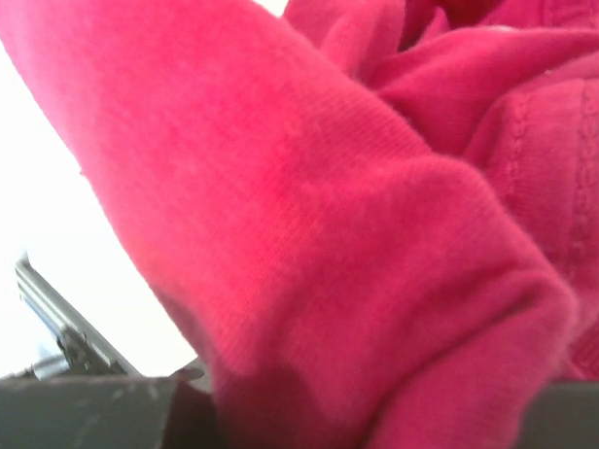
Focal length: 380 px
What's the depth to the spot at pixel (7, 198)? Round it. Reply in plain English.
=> Approximately 67 cm.
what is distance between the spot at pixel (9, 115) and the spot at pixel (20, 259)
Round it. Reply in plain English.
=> About 29 cm apart.
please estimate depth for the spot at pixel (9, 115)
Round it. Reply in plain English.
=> The depth is 58 cm.
